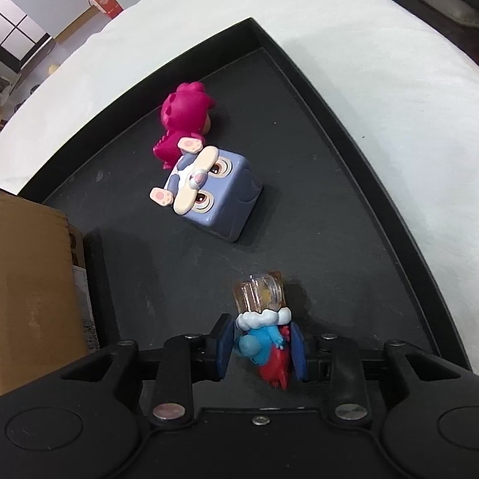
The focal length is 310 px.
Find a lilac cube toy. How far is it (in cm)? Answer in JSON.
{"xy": [211, 187], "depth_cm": 15.6}
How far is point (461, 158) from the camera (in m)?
0.14
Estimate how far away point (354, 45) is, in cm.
19.1
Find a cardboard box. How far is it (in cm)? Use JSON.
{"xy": [11, 318], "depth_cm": 13.1}
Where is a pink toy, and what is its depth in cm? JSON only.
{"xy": [184, 112], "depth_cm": 18.2}
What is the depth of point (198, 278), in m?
0.19
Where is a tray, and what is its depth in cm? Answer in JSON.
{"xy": [324, 222], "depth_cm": 16.9}
